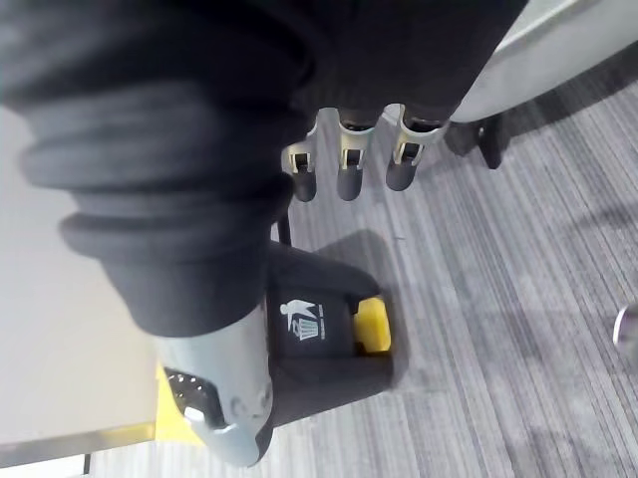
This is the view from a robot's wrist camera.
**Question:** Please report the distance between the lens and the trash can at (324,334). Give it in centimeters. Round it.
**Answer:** About 55 cm

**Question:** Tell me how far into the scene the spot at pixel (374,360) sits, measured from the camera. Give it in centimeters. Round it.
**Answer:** About 63 cm

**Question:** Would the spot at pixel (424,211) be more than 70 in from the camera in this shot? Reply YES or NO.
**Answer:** NO

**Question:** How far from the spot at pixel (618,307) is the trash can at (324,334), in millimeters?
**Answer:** About 467 mm

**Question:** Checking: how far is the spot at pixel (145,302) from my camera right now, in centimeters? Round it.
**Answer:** About 5 cm

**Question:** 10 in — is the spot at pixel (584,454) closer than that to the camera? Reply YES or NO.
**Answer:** NO

